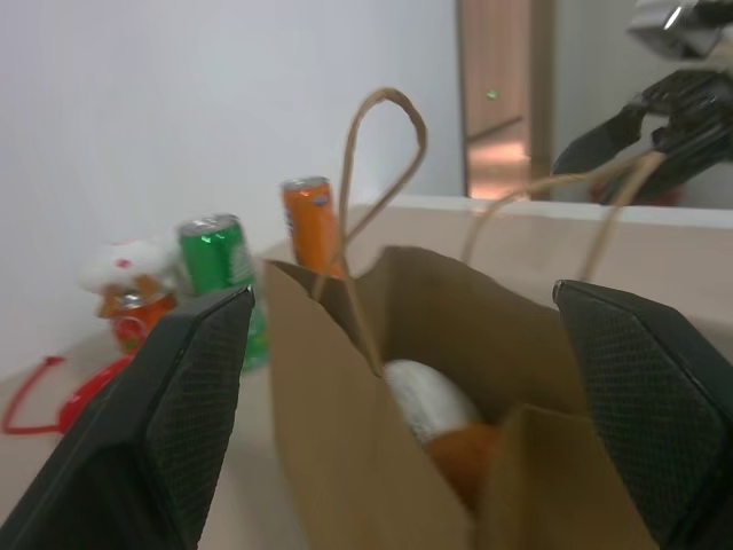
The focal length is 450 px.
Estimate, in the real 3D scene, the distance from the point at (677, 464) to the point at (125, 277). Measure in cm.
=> 44.4 cm
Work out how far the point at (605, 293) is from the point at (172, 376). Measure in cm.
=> 7.7 cm
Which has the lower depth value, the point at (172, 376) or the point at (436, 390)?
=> The point at (172, 376)
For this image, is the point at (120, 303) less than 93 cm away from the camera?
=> Yep
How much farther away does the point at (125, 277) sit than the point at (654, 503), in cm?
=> 34.8 cm
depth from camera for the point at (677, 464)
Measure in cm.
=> 6.3 cm
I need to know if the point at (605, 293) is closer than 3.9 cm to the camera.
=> Nope
